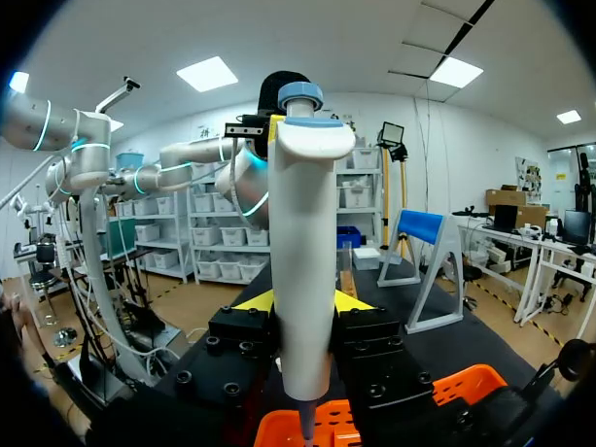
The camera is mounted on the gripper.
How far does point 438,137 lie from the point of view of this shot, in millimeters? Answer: Close to 2350 mm.
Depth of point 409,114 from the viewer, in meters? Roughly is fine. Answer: Maybe 2.37 m.
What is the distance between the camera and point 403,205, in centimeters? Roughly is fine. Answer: Its depth is about 214 cm.
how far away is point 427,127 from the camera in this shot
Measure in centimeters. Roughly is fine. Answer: It's 235 cm away.
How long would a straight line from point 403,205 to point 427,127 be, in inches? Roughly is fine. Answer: Roughly 55 in.
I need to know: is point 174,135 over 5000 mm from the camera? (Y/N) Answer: N
